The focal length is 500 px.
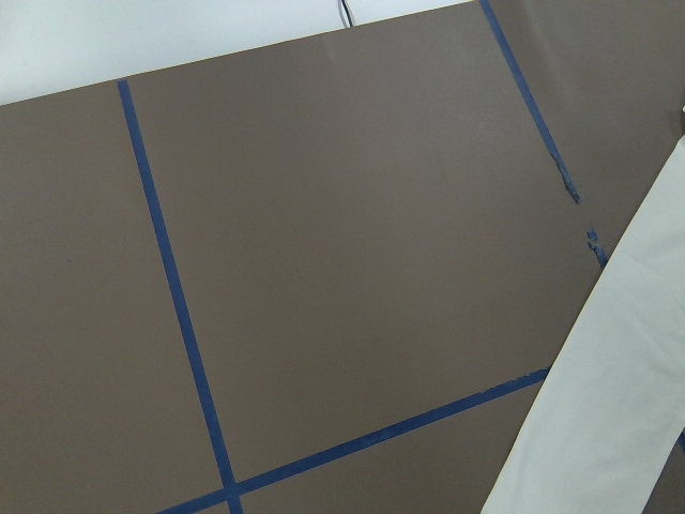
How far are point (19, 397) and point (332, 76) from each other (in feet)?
1.36

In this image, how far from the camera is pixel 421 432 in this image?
0.44 metres

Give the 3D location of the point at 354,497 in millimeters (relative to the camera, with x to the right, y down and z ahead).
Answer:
(10, 201, 421)

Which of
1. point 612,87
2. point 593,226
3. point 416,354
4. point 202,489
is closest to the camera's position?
point 202,489

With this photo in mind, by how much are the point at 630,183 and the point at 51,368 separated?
1.924ft

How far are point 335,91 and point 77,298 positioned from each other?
1.038ft

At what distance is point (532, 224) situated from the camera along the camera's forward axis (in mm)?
501

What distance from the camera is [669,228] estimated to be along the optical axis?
1.689 ft

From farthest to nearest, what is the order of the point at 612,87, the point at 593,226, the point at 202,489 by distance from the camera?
the point at 612,87 → the point at 593,226 → the point at 202,489

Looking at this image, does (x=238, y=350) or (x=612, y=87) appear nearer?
(x=238, y=350)

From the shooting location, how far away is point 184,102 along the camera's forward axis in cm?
49.5

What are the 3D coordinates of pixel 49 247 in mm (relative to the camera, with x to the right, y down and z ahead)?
(-263, -11, 446)

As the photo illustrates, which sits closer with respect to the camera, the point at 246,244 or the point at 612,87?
the point at 246,244

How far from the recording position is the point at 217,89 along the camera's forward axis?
501 mm

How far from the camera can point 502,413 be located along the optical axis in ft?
1.48

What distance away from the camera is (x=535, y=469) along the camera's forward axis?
44.1 cm

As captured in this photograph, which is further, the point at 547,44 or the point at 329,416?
the point at 547,44

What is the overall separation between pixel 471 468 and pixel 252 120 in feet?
1.26

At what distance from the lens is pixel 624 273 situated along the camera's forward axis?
49.7cm

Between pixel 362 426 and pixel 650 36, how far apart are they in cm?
54.7

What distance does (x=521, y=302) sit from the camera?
47.9 centimetres

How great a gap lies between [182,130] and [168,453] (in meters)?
0.30

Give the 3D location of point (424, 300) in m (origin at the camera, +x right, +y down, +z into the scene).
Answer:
(0.077, 0.038, 0.470)
